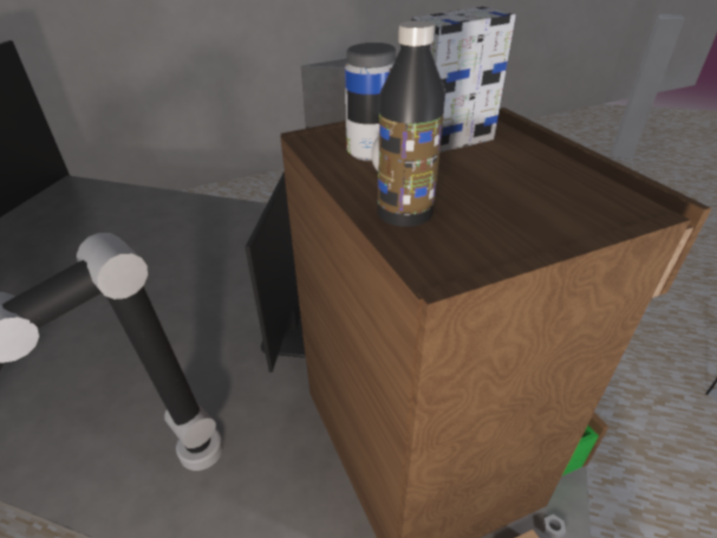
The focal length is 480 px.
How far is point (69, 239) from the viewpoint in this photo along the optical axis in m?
1.598

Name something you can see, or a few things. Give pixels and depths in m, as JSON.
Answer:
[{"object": "jar", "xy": [365, 94], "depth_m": 0.585}, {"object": "nut", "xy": [552, 531], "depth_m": 0.836}, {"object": "bottle", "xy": [410, 129], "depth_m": 0.451}]

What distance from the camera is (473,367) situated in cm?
50.5

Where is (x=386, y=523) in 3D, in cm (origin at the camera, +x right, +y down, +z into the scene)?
(4.3, 39.6, 74.0)

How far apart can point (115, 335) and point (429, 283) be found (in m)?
1.078

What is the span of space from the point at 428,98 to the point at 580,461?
777 mm

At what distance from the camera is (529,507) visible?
0.855 meters

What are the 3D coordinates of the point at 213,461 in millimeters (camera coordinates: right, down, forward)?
(-293, 387, 936)

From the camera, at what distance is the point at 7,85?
1.681 metres

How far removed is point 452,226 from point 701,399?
1.992 meters

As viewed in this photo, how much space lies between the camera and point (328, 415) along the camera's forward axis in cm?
94.3

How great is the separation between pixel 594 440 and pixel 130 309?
812 mm

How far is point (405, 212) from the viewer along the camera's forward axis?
0.504 metres

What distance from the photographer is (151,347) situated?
0.730 meters

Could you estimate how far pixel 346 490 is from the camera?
2.973 feet
